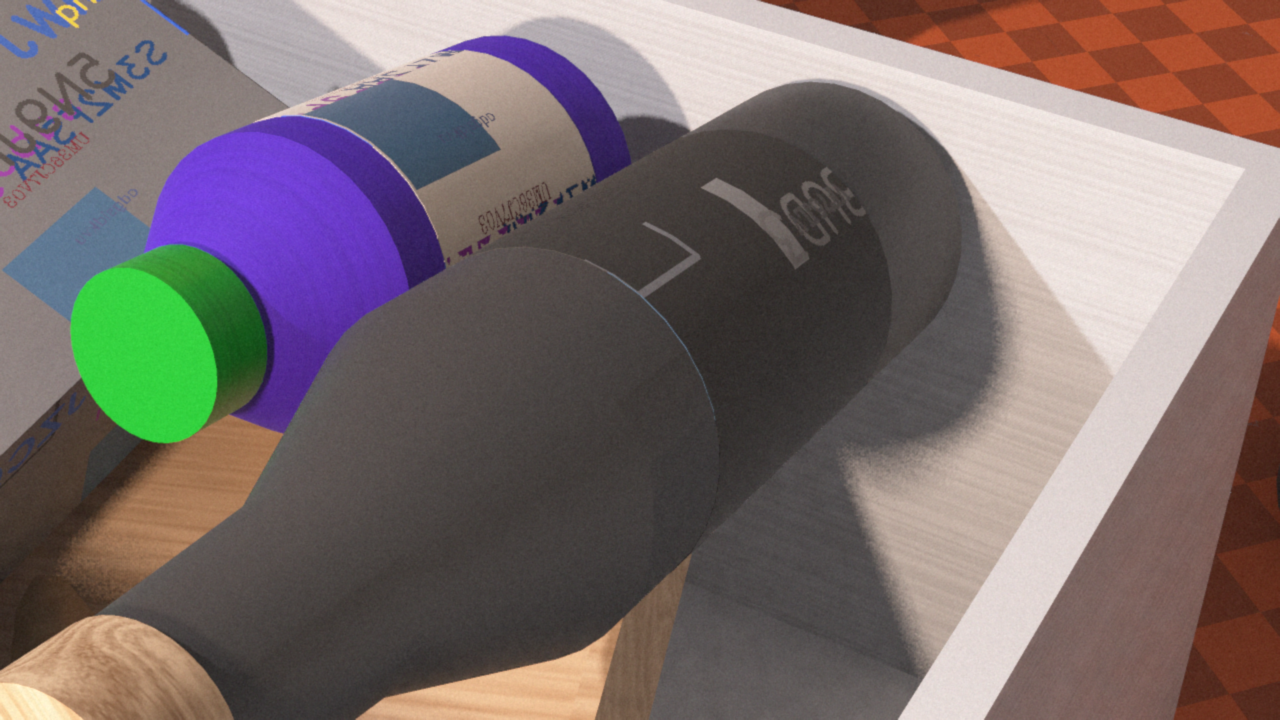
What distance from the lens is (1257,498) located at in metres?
0.56

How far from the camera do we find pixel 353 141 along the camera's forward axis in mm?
352

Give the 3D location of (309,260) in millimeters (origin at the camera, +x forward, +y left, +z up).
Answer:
(337, 55, 16)

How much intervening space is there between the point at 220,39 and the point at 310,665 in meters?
0.29

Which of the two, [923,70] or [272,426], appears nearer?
[272,426]

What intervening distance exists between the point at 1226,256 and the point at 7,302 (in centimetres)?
22.5

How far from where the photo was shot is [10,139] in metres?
0.41

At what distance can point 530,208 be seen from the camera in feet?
1.24

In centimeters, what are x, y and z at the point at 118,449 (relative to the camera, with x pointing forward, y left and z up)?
(44.5, 11.4, -2.0)

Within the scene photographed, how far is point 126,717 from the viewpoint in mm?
224

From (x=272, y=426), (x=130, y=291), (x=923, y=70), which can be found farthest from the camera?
(x=923, y=70)

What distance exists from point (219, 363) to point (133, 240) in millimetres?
90

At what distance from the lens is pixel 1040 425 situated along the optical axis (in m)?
0.43

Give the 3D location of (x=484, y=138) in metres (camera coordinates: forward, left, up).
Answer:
(0.374, 0.029, 0.041)

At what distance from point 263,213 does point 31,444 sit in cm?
8.1

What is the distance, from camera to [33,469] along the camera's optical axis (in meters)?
0.40

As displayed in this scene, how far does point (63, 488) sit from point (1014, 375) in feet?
0.66

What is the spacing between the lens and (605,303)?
303 millimetres

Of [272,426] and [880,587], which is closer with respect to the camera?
[272,426]

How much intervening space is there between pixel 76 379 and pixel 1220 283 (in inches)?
8.24

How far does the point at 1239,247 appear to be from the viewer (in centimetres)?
35.7

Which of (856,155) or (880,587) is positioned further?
(880,587)

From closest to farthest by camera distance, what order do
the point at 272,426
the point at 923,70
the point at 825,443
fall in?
the point at 272,426
the point at 923,70
the point at 825,443
